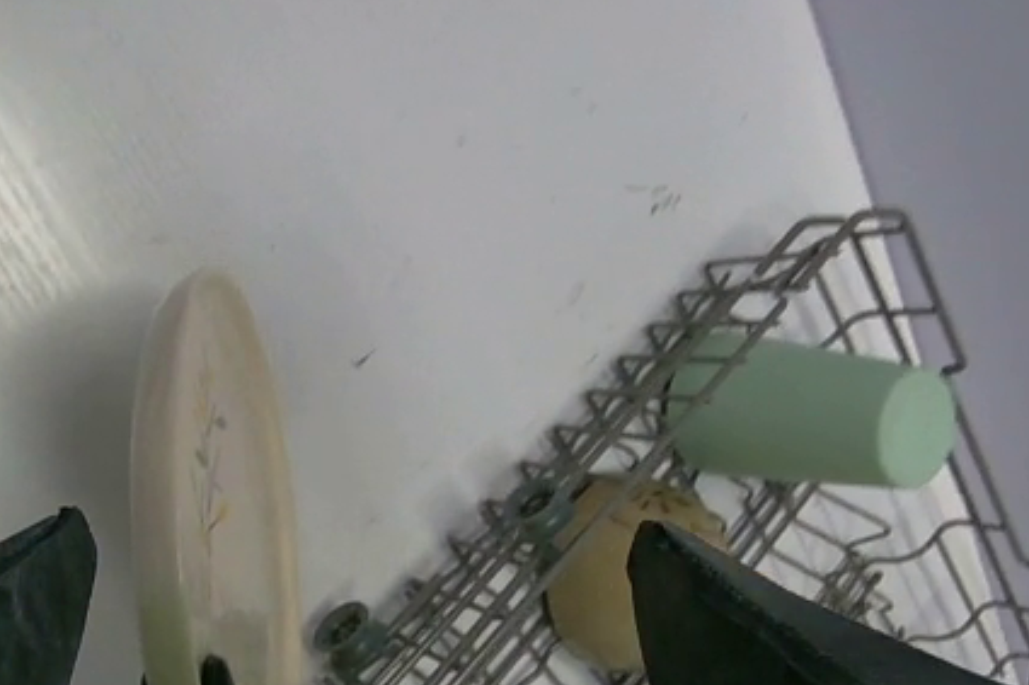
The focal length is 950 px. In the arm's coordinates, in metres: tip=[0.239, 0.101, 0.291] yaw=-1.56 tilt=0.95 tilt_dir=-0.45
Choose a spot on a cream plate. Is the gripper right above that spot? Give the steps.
Cream plate: pixel (197, 550)
Where the gripper would land: (146, 464)
Gap right in the image ≈ 0.015 m
Gap up in the image ≈ -0.024 m
Image right, in the arm's axes = (cos(yaw), sin(yaw)) = (cos(-1.56), sin(-1.56)) = (0.011, -1.000)
Image up, in the arm's axes = (-sin(yaw), cos(yaw)) = (1.000, 0.011)
Move = gap right · image right + gap up · image up = 0.015 · (0.011, -1.000) + (-0.024) · (1.000, 0.011) = (-0.024, -0.015) m
Target = tip + move = (0.239, 0.101) + (-0.024, -0.015) = (0.215, 0.086) m
Distance to move = √((-0.024)² + (-0.015)²) = 0.028 m
Lined up (within 0.02 m)? 0.028 ≥ 0.02, so no
